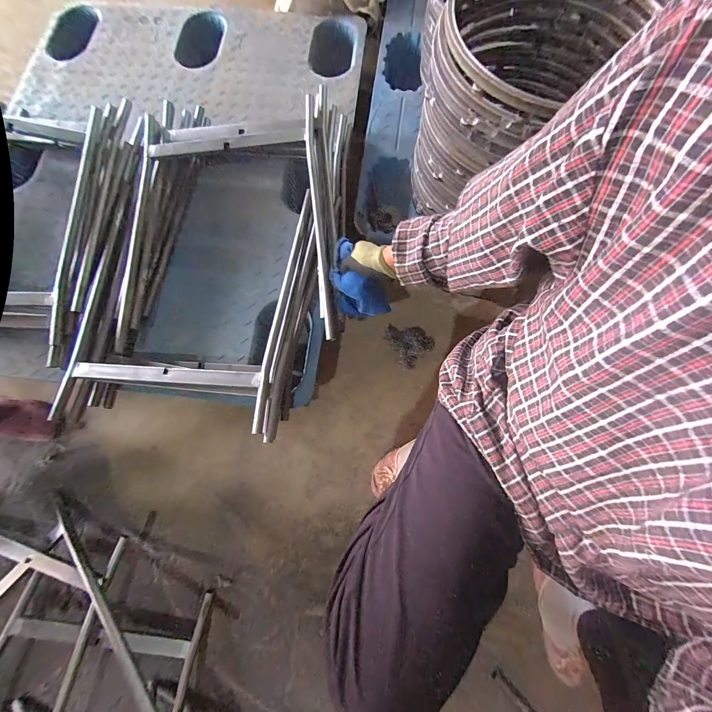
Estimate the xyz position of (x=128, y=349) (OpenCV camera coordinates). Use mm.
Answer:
(-511, -14, 681)

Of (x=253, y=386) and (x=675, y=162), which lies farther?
(x=253, y=386)

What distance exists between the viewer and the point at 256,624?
0.701m

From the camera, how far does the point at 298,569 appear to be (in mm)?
732

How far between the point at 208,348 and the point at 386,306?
424mm

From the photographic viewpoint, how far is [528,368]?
269 millimetres

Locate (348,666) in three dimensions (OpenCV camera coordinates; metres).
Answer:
(-0.007, 0.307, 0.300)

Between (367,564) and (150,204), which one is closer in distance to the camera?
(367,564)

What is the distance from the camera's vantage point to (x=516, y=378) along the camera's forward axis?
0.923 feet

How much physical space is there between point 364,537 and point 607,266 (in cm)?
38.5

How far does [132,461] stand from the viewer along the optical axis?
0.784m

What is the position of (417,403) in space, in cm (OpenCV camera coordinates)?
(16.4, 12.7, 81.0)

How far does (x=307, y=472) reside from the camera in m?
0.771

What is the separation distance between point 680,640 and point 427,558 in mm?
258

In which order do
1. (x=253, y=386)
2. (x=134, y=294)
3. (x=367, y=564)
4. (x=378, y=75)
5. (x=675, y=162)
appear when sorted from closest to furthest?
(x=675, y=162)
(x=367, y=564)
(x=253, y=386)
(x=134, y=294)
(x=378, y=75)

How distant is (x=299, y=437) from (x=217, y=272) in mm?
467

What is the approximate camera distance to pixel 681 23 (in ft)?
0.402

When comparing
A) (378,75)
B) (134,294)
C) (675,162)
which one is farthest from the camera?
(378,75)

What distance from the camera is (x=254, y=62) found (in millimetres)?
972

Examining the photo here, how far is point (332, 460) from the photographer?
2.537ft

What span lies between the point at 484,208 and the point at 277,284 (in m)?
0.557

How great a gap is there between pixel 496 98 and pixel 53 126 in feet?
3.508
